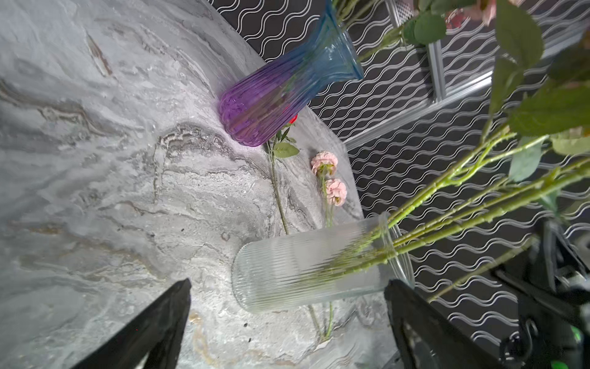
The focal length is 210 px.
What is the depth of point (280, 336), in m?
0.297
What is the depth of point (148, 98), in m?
0.259
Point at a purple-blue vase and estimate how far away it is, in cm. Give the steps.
Pixel: (259, 105)
Edges: (234, 139), (348, 35)
Apparent size = √((348 - 234)² + (139 - 35)²) = 154 px
Physical size ≈ 21.7 cm
Depth = focal length × physical size / apparent size = 210 × 21.7 / 154 = 29.6 cm
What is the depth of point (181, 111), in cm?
29.2
